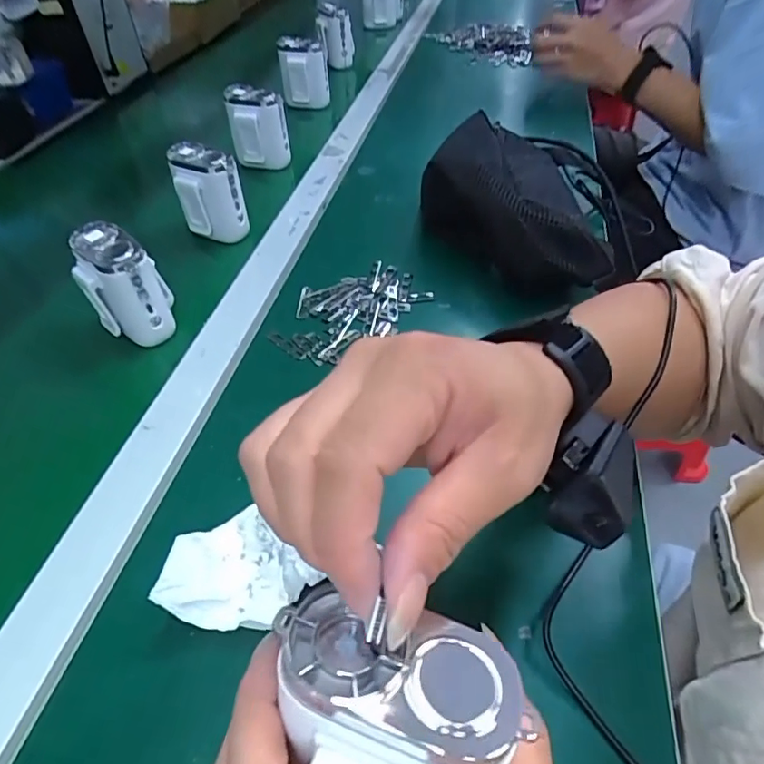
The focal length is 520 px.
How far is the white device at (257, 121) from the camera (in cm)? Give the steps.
Edge pixels: (248, 84), (261, 169)
Physical span ≈ 10.2 cm
Span in the image = sqrt((261 - 248)^2 + (169 - 84)^2) = 86 px
Depth = focal length * physical span / span in the image = 520 * 10.2 / 86 = 61.7 cm
